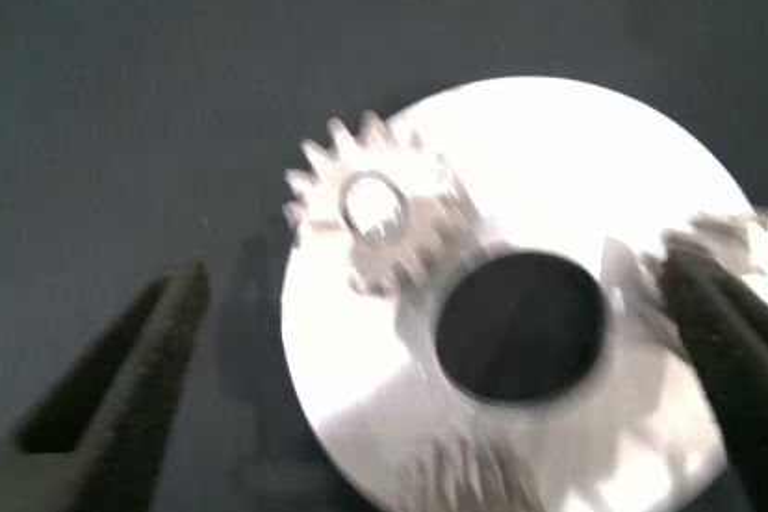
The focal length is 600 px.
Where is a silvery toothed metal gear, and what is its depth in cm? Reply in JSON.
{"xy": [381, 201], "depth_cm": 15.8}
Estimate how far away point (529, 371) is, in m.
0.178
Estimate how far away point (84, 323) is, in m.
0.192
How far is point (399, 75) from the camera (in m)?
0.167
